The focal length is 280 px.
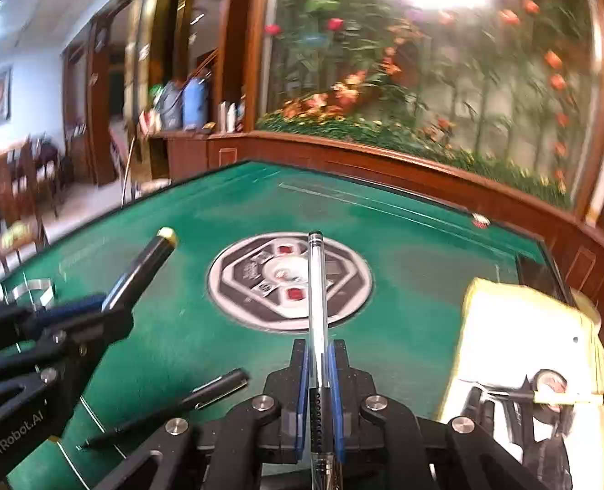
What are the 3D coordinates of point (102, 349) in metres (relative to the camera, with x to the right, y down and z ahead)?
(-0.096, 0.046, 0.101)

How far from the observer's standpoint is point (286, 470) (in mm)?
136

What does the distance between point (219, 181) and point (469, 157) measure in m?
1.080

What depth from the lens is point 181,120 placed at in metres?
1.683

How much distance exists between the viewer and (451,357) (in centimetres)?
22.2

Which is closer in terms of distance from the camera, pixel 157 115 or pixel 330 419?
pixel 330 419

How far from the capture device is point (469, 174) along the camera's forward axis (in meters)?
1.051

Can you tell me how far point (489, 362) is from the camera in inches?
7.17

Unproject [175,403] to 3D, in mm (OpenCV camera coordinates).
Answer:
(-96, 114, 168)

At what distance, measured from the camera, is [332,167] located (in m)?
1.358

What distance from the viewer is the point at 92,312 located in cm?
11.9

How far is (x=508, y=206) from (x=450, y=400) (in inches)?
46.33

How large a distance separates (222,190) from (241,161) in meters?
0.264

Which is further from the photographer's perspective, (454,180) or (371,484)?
(454,180)

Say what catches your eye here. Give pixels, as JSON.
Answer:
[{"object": "yellow case", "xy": [526, 331]}, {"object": "clear pen", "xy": [318, 312]}]

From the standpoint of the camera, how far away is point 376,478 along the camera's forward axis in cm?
13.0

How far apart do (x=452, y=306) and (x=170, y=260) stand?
35.7 centimetres

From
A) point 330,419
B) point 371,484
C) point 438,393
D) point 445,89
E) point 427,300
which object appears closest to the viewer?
point 330,419
